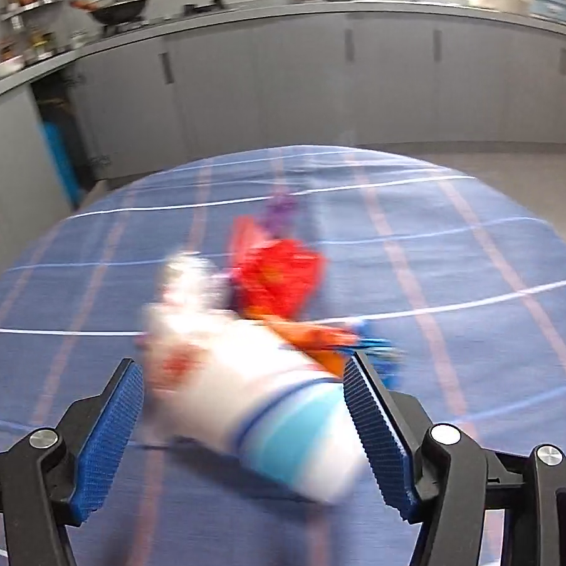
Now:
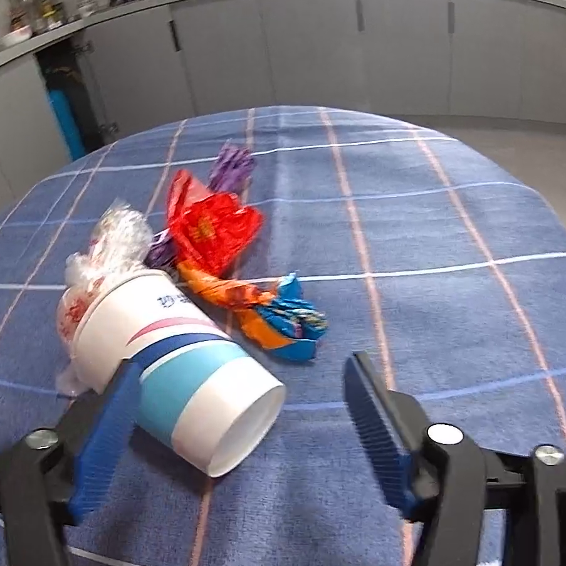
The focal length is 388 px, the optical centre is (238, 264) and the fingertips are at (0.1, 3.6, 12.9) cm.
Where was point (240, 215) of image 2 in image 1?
[307, 261]
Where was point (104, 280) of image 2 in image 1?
[199, 331]
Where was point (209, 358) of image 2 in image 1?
[325, 402]
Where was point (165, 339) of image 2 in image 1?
[283, 387]
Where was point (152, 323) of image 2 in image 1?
[270, 372]
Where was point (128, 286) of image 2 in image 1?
[233, 336]
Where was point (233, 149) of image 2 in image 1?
[280, 193]
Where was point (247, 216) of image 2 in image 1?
[314, 261]
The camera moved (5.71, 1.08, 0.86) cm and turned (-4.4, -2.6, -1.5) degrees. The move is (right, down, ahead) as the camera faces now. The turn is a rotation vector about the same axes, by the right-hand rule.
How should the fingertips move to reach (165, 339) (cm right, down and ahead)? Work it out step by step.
In image 1: (283, 387)
Lens distortion: small
With the camera's turn undone = (283, 387) rotated by (4.4, 2.6, 1.5) degrees = (297, 357)
Parallax in x = 297 − 165 = 132 px
Pixels from centre = 297 − 238 = 59 px
Depth = (focal length × move right − pixels from centre × move ahead) ÷ parallax = (388 × 5.71 − 59 × 0.86) ÷ 132 = (2215.48 − 50.74) ÷ 132 = 2164.74 ÷ 132 = 16.4 cm
Right of the camera = (x − centre x) × depth ÷ focal length = (165 − 238) × 16.4 ÷ 388 = -3.1 cm
Down from the camera = (y − centre y) × depth ÷ focal length = (339 − 264) × 16.4 ÷ 388 = 3.2 cm
From the fingertips = (right, down, depth) − fingertips = (-3.1, 3.2, 16.4) − (0.1, 3.6, 12.9) = (-3.2, -0.4, 3.5) cm
Between the fingers? no
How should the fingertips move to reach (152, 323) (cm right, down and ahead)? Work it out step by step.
In image 1: (270, 372)
Lens distortion: small
With the camera's turn undone = (270, 372) rotated by (4.4, 2.6, 1.5) degrees = (285, 342)
Parallax in x = 285 − 152 = 133 px
Pixels from centre = 285 − 238 = 47 px
Depth = (focal length × move right − pixels from centre × move ahead) ÷ parallax = (388 × 5.71 − 47 × 0.86) ÷ 133 = (2215.48 − 40.42) ÷ 133 = 2175.06 ÷ 133 = 16.4 cm
Right of the camera = (x − centre x) × depth ÷ focal length = (152 − 238) × 16.4 ÷ 388 = -3.6 cm
Down from the camera = (y − centre y) × depth ÷ focal length = (323 − 264) × 16.4 ÷ 388 = 2.5 cm
From the fingertips = (right, down, depth) − fingertips = (-3.6, 2.5, 16.4) − (0.1, 3.6, 12.9) = (-3.7, -1.1, 3.5) cm
Between the fingers? no
